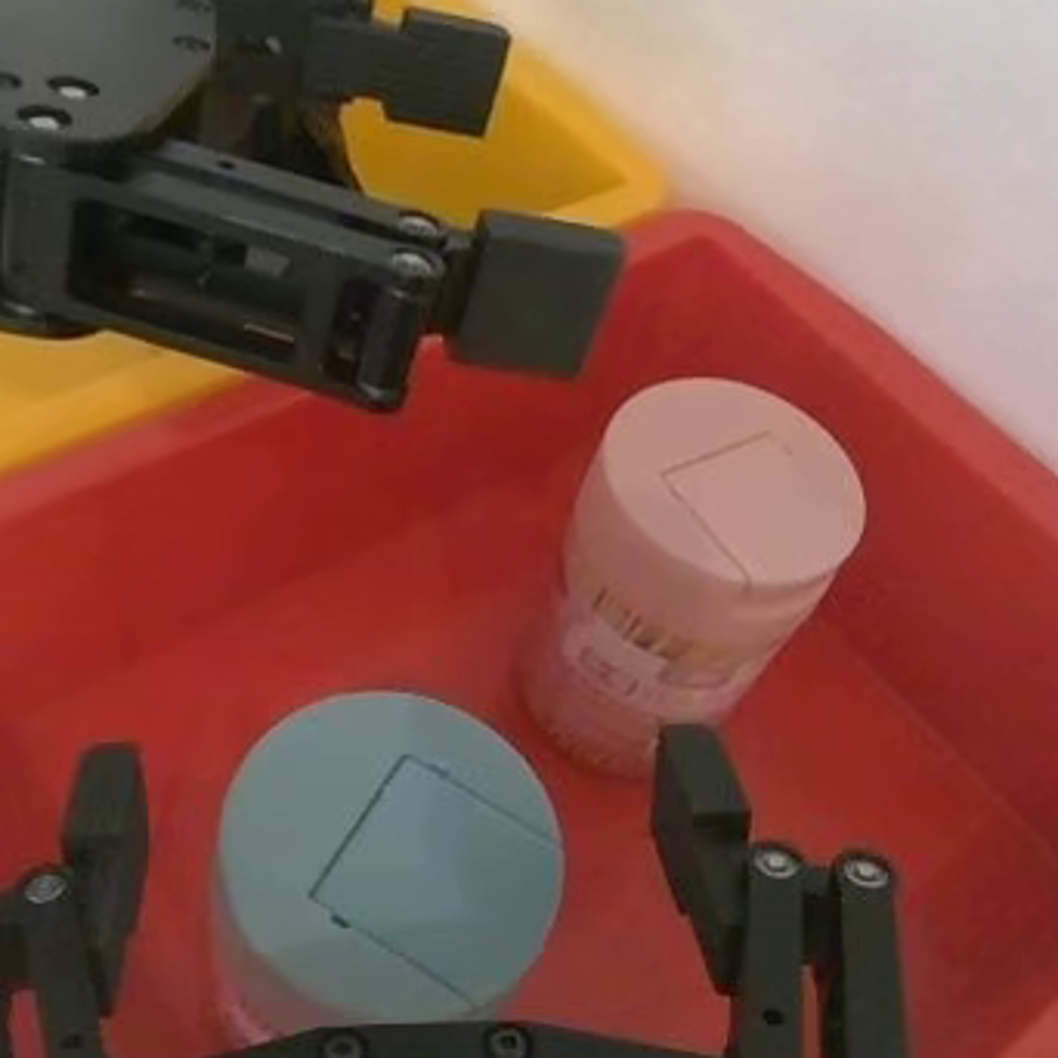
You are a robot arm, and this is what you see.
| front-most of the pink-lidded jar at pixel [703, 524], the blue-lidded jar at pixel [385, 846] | The blue-lidded jar. |
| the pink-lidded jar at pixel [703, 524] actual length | 8.6 cm. |
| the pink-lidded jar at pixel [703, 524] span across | 4.8 cm. |
